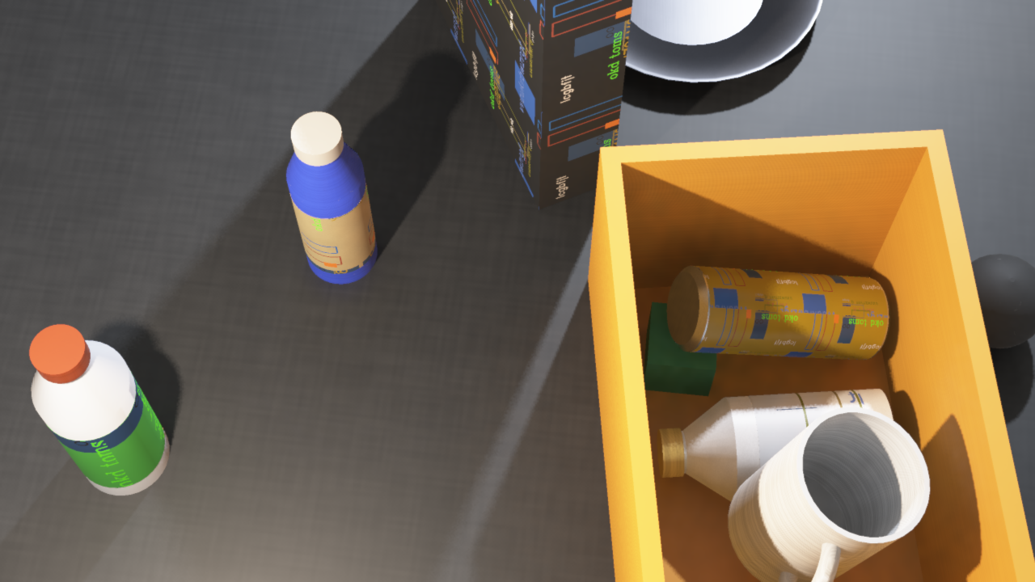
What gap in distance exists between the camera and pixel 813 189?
3.073ft

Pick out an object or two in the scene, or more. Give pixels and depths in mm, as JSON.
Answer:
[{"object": "can", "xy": [777, 314], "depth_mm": 945}]

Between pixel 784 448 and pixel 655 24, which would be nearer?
pixel 784 448

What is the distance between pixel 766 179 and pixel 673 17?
26.0cm

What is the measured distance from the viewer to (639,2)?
114.7 cm

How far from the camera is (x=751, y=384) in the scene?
1.01 meters

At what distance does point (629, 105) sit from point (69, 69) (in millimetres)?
406

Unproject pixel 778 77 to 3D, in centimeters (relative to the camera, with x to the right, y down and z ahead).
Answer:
(18.9, -15.5, 112.3)

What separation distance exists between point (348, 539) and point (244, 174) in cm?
27.8

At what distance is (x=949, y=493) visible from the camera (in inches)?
35.13

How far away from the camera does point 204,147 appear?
3.597 feet

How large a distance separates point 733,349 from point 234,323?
333 mm

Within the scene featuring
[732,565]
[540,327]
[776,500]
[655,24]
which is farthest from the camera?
[655,24]

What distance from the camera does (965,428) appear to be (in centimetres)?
85.8

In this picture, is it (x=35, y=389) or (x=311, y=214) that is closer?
(x=35, y=389)

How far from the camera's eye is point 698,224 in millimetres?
968

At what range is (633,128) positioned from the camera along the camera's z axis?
110.3cm

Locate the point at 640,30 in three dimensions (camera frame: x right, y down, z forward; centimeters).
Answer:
(9.0, -19.1, 113.5)
